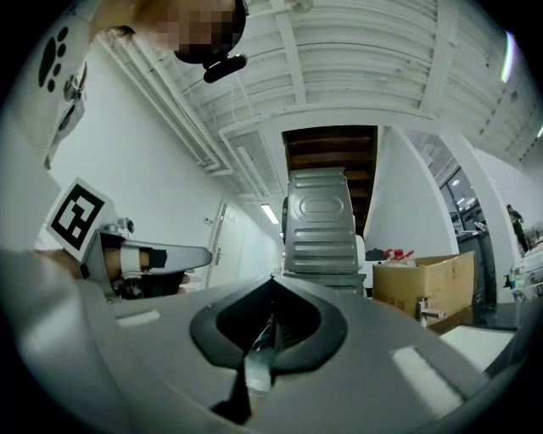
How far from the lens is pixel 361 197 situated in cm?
169.9

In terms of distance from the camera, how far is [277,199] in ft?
9.43

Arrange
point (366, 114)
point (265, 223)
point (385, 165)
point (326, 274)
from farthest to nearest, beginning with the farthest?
1. point (265, 223)
2. point (385, 165)
3. point (366, 114)
4. point (326, 274)

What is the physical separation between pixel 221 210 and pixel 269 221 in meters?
2.04

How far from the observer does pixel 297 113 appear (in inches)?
44.78

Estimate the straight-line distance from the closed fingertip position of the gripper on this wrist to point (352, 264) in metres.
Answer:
0.80

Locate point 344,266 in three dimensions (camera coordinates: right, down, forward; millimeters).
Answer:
(440, 313, 695)

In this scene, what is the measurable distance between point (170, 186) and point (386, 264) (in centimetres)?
231.8

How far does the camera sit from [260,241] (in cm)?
400.0

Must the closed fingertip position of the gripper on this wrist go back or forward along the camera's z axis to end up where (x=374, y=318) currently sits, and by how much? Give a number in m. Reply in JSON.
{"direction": "back", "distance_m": 0.060}

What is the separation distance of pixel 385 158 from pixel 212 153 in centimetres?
236.6

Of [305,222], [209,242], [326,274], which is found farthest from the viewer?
[209,242]

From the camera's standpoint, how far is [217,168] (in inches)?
77.83

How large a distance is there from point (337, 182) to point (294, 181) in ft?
1.12

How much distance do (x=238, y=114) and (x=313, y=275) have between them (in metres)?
1.94

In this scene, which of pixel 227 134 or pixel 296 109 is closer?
pixel 296 109

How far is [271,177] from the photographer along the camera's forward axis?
2449 millimetres

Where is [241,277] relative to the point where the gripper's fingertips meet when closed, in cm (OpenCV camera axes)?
(-75.2, 143.3, 274.0)

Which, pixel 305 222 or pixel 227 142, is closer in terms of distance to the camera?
pixel 305 222

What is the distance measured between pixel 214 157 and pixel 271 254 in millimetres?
3921

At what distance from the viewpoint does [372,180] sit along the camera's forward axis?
4.947 ft

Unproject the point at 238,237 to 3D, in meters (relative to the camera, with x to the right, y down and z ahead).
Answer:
(-0.778, 0.503, 2.834)

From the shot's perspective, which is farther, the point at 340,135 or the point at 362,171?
the point at 362,171

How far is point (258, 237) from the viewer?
3.81 m

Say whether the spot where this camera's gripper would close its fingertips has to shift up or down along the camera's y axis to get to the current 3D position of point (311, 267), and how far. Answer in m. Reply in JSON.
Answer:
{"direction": "down", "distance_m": 0.270}

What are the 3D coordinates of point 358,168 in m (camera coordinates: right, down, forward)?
(1.226, -0.683, 1.579)

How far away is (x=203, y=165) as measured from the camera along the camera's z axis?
1.81m
